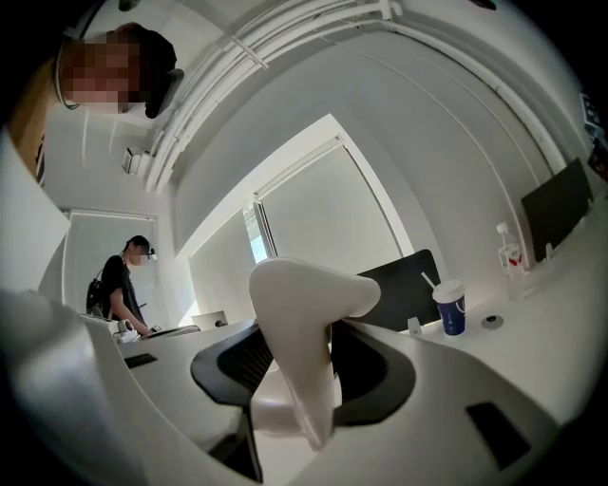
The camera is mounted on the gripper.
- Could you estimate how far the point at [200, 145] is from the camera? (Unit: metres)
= 1.353
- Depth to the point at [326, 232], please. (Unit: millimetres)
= 795
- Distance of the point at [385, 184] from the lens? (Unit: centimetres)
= 48.3
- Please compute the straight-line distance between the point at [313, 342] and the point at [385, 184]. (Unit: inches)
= 22.9
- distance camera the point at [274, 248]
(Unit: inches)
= 37.9
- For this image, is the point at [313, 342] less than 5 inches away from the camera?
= Yes
